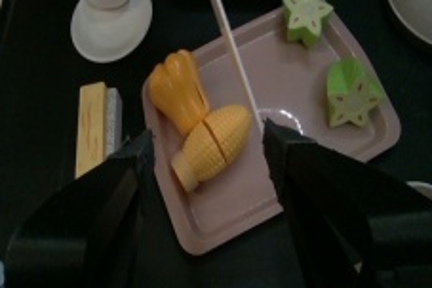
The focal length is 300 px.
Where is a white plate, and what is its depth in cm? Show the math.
Pixel: (99, 25)
Endpoints: (73, 40), (150, 9)
Size in the image = sqrt((150 - 73)^2 + (40 - 9)^2) = 83 px
Actual size ≈ 9.1 cm
Distance from the camera = focal length * actual size / size in the image = 300 * 9.1 / 83 = 32.9 cm
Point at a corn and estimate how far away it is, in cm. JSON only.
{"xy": [214, 147], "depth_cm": 24.5}
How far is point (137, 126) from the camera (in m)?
0.300
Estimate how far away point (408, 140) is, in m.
0.264
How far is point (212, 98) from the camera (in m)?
0.303
